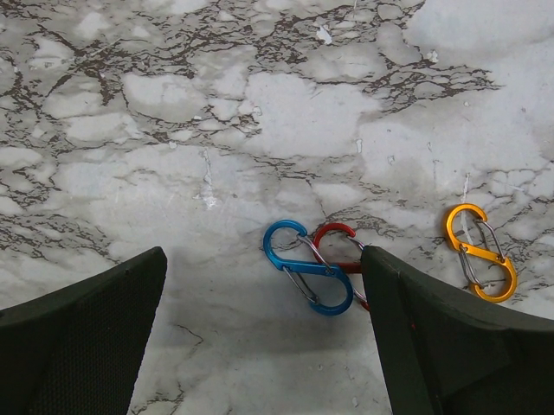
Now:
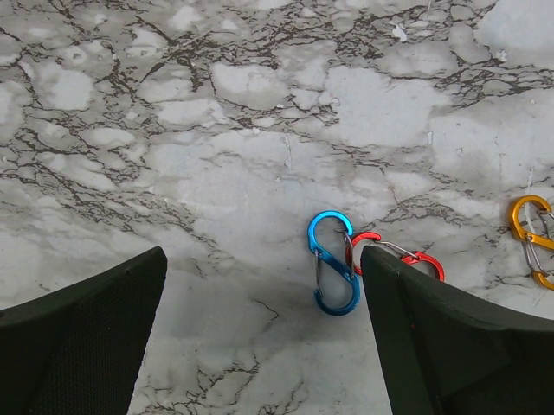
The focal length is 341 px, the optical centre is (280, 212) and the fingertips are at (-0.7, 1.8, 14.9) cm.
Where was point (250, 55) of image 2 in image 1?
[164, 64]
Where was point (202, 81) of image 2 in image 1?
[113, 94]
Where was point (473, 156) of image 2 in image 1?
[405, 163]
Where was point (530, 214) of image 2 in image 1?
[466, 223]
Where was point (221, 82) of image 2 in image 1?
[133, 94]
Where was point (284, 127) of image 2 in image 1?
[202, 140]
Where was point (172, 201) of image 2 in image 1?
[85, 224]
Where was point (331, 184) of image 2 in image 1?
[254, 199]
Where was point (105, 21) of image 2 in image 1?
[3, 30]
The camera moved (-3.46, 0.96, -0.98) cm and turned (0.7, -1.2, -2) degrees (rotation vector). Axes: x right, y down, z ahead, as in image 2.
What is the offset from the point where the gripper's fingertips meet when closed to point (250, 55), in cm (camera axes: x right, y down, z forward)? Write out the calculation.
Same point in image 1: (164, 64)
Lens distortion: small
Without the rotation = (164, 64) rotated by (-0.7, 1.2, 2) degrees = (178, 66)
Shift in x = 178 - 250 = -72 px
Pixels from centre = 178 - 280 = -102 px
Depth = (focal length · move right - pixels from centre · move ahead) / shift = (341 · (-3.46) - (-102) · (-0.98)) / (-72) = (-1179.86 - 99.96) / (-72) = -1279.82 / (-72) = 17.8 cm
Right of the camera = (x - centre x) · depth / focal length = (250 - 280) · 17.8 / 341 = -1.6 cm
Down from the camera = (y - centre y) · depth / focal length = (55 - 212) · 17.8 / 341 = -8.2 cm
From the fingertips = (right, down, depth) - fingertips = (-1.6, -8.2, 17.8) - (-0.7, 1.8, 14.9) = (-0.9, -10.0, 2.9) cm
Between the fingers? no
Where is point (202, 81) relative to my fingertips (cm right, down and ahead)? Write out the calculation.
Same point in image 1: (113, 94)
Lens distortion: small
Without the rotation = (113, 94) rotated by (-0.7, 1.2, 2) degrees = (127, 94)
Shift in x = 127 - 202 = -75 px
Pixels from centre = 127 - 280 = -153 px
Depth = (focal length · move right - pixels from centre · move ahead) / shift = (341 · (-3.46) - (-153) · (-0.98)) / (-75) = (-1179.86 - 149.94) / (-75) = -1329.8 / (-75) = 17.7 cm
Right of the camera = (x - centre x) · depth / focal length = (202 - 280) · 17.7 / 341 = -4.0 cm
Down from the camera = (y - centre y) · depth / focal length = (81 - 212) · 17.7 / 341 = -6.8 cm
From the fingertips = (right, down, depth) - fingertips = (-4.0, -6.8, 17.7) - (-0.7, 1.8, 14.9) = (-3.3, -8.6, 2.8) cm
Between the fingers? no
